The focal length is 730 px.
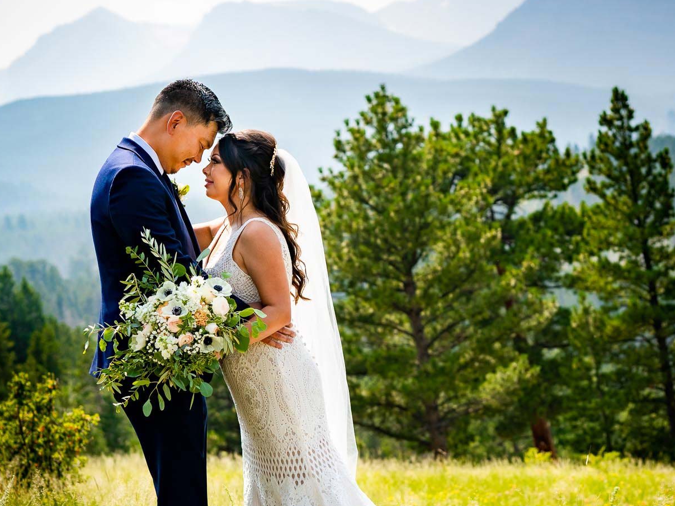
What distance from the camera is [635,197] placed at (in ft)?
69.0

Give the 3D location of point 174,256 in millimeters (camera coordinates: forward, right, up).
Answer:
(3724, -792, -25)

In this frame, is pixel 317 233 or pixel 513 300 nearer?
pixel 317 233

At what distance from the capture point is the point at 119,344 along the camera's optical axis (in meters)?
3.83

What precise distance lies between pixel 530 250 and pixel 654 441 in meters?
8.25

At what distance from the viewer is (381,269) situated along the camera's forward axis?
18621 millimetres

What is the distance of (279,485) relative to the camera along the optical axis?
4.06 meters

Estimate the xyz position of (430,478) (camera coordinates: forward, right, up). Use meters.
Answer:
(9.16, 1.19, -2.88)

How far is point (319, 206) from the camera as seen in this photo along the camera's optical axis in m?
19.7

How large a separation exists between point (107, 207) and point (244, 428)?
4.73 feet

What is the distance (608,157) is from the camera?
2119cm

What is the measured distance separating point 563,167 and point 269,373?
2088 cm

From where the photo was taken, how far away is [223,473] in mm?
9389

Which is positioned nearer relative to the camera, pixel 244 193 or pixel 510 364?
pixel 244 193

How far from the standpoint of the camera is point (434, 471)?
32.7 feet

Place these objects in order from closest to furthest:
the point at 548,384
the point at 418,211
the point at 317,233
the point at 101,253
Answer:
the point at 101,253, the point at 317,233, the point at 418,211, the point at 548,384

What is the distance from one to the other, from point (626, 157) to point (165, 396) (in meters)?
19.9

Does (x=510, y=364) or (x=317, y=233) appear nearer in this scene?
(x=317, y=233)

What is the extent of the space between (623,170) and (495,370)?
721cm

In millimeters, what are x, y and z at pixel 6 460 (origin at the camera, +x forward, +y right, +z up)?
(7209, -3119, -1987)

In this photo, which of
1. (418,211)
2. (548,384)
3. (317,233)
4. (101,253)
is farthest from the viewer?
(548,384)

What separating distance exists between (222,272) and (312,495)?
131 centimetres

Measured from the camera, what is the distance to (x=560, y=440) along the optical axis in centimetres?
2844
